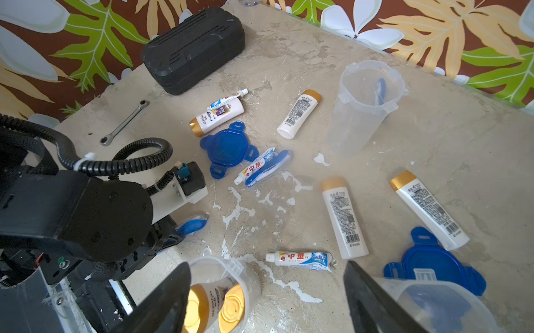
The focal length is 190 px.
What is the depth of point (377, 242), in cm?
29.8
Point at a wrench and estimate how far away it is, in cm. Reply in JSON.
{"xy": [106, 140], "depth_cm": 43.9}
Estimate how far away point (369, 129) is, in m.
0.284
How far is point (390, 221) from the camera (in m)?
0.309
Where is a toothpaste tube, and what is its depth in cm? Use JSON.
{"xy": [312, 260], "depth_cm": 28.4}
